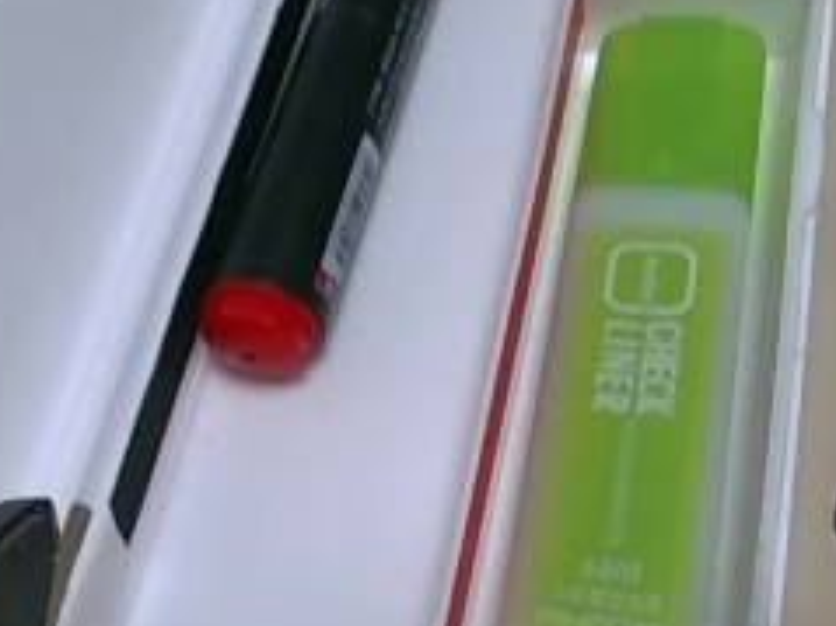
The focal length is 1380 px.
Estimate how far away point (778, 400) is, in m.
0.185
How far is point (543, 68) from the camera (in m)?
0.223
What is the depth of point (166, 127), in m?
0.213
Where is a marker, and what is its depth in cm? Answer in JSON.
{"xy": [264, 323], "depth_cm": 19.5}
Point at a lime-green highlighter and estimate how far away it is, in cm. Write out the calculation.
Position in the image: (613, 550)
Opposite edges: (544, 371), (731, 393)
Size in pixels = √((731 − 544)² + (393 − 371)²) = 188 px
True size ≈ 2.4 cm
Distance = focal length × true size / size in pixels = 1380 × 2.4 / 188 = 17.6 cm
